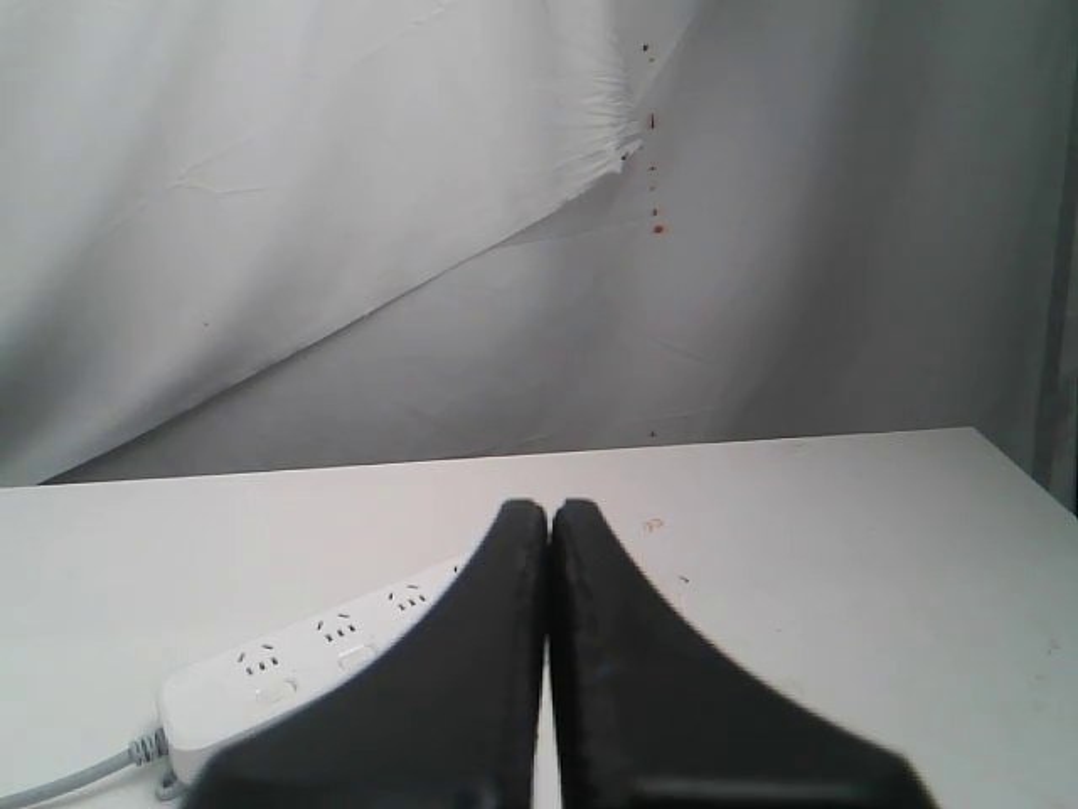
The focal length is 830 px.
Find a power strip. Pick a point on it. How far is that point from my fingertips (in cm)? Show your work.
Where the fingertips would meet: at (548, 601), depth ≈ 12.0 cm
Power strip: at (302, 666), depth ≈ 42.4 cm
Ahead = object depth − fingertip depth = 42.4 − 12.0 = 30.4 cm
Right of the fingertips ≈ -12.1 cm
Down from the fingertips ≈ 11.8 cm
Straight-line distance = √(ahead² + right² + down²) = √(30.4² + (-12.1)² + 11.8²) = 34.8 cm
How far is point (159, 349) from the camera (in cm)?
97.3
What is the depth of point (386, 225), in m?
0.911
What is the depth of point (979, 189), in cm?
87.2
